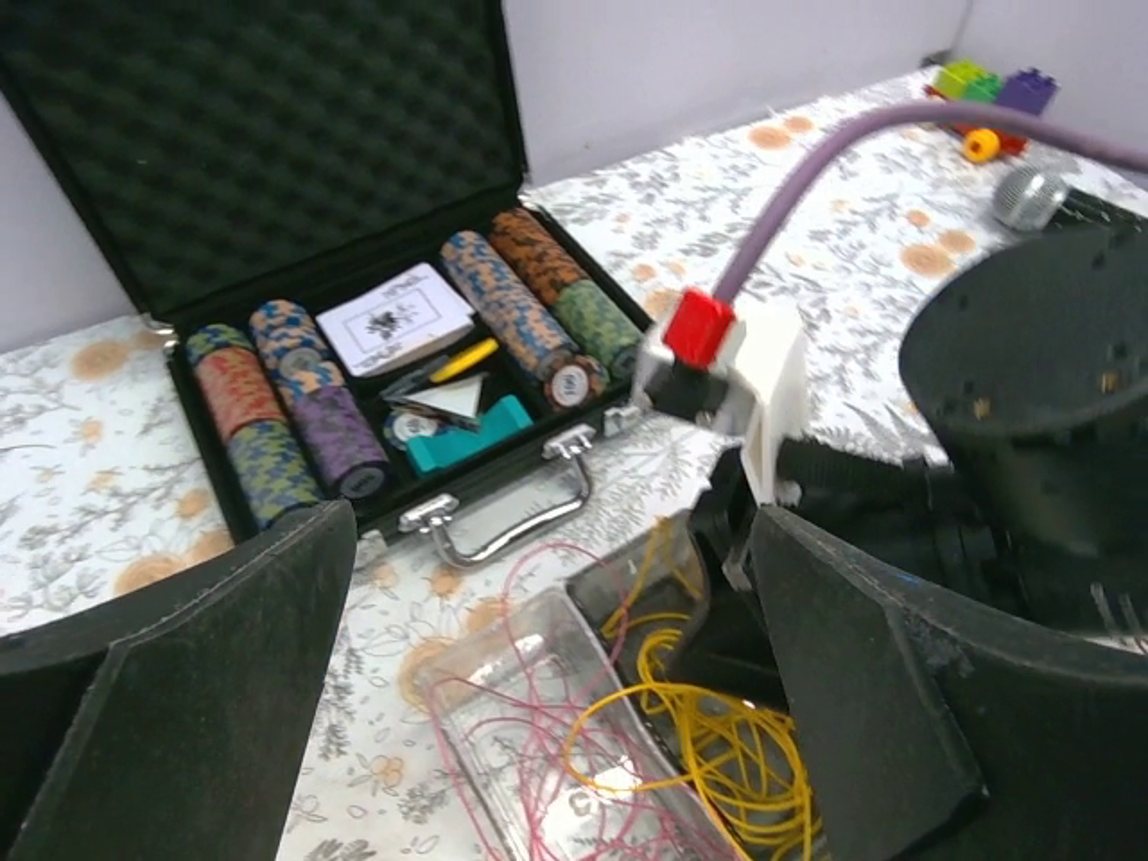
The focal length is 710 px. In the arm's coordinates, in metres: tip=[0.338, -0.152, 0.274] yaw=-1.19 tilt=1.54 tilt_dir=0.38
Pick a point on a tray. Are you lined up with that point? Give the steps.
Tray: pixel (564, 662)
Going straight down, the gripper lands at: (553, 786)
Gap right in the picture ≈ 0.005 m
Gap up in the picture ≈ 0.061 m
Picture right, in the arm's axes = (cos(yaw), sin(yaw)) = (cos(-1.19), sin(-1.19)) = (0.372, -0.928)
Picture up, in the arm's axes = (-sin(yaw), cos(yaw)) = (0.928, 0.372)
Move = gap right × picture right + gap up × picture up = 0.005 × (0.372, -0.928) + 0.061 × (0.928, 0.372) = (0.058, 0.018) m
Target = tip + move = (0.338, -0.152) + (0.058, 0.018) = (0.396, -0.134) m
Distance to move = √(0.058² + 0.018²) = 0.061 m
Lined up (within 0.02 m)? 0.061 ≥ 0.02, so no
